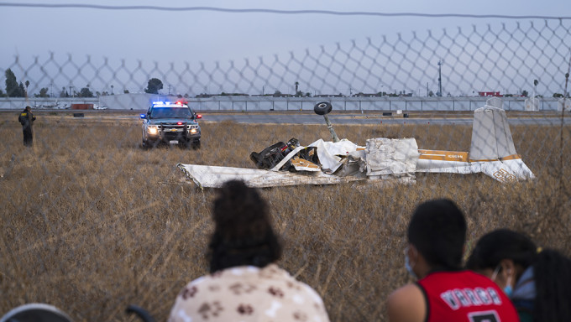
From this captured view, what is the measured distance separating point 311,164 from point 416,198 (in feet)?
12.0

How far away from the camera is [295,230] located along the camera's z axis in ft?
32.1

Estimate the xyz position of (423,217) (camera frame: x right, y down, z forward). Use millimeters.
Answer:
(571, 234, 4367)

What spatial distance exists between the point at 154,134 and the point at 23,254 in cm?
1834

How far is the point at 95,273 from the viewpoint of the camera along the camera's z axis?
7660mm

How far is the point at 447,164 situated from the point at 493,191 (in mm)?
3535

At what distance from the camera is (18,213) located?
11.1 meters

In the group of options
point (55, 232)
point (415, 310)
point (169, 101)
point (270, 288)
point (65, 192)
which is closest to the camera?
point (270, 288)

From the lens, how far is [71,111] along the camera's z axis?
5.89 m

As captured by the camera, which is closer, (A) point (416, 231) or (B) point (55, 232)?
(A) point (416, 231)

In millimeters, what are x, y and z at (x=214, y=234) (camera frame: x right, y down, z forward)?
(-259, 268, 3852)

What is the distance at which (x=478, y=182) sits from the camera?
1344cm

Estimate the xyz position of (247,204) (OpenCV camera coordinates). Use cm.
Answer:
(-13, 15, 368)

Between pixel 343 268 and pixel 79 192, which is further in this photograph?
pixel 79 192

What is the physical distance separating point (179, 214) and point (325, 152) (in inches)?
185

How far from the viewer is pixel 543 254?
178 inches

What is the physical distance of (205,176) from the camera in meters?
14.0

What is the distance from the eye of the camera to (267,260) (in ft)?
12.0

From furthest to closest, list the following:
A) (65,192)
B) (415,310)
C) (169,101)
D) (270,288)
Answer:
(65,192)
(169,101)
(415,310)
(270,288)

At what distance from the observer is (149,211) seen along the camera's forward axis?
11.5m

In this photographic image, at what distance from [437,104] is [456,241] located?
14.3 ft

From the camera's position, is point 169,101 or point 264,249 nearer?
point 264,249

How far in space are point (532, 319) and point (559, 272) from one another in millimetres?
318
